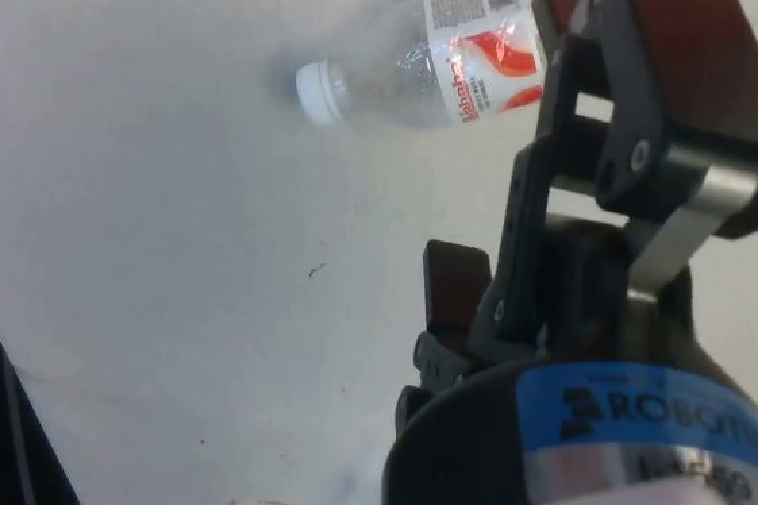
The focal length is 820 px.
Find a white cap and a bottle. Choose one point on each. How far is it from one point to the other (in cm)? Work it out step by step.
White cap: at (312, 78), depth: about 41.6 cm
Bottle: at (450, 57), depth: about 38.3 cm
Gap in the image plane: about 6.8 cm
Depth gap = 41.6 - 38.3 = 3.3 cm
Total distance = sqrt(gap in the image plane^2 + depth gap^2) = sqrt(6.8^2 + 3.3^2) = 7.6 cm
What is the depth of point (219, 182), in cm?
50.3
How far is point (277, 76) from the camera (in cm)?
45.6
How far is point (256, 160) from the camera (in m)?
0.493
